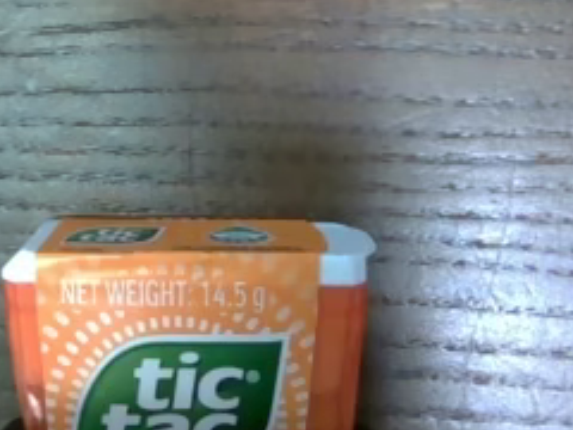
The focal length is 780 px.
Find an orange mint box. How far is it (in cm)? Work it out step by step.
Position in the image: (187, 318)
Opposite edges: (25, 415), (354, 415)
Size in pixels = 354 - 25 = 329 px
True size ~ 3.4 cm
Distance from the camera = focal length * true size / size in pixels = 780 * 3.4 / 329 = 8.1 cm
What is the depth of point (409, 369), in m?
0.09
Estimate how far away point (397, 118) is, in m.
0.09
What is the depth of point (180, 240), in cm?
8.2
